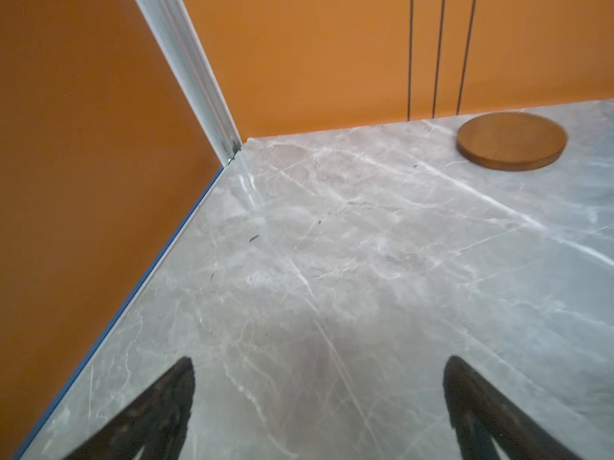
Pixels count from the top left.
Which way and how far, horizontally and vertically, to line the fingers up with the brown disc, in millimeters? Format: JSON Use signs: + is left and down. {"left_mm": -226, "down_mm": -36}
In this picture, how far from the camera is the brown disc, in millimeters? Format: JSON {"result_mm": 299}
